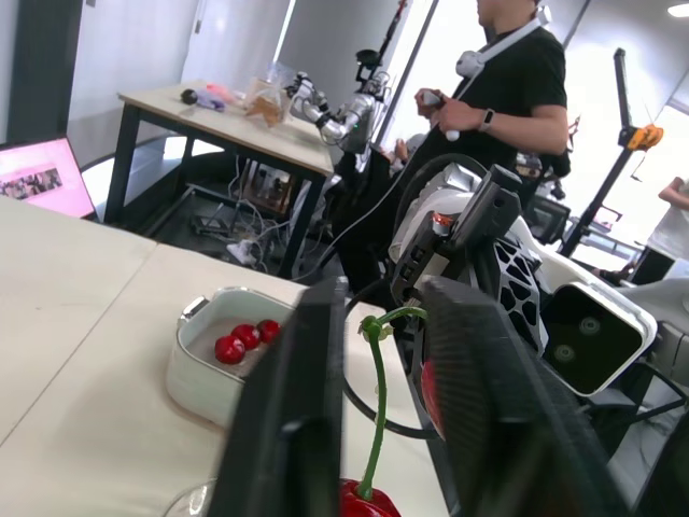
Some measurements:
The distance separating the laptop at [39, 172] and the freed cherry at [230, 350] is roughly 0.789 m.
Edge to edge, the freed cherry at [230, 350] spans 0.029 m.
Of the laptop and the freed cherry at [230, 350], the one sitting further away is the laptop.
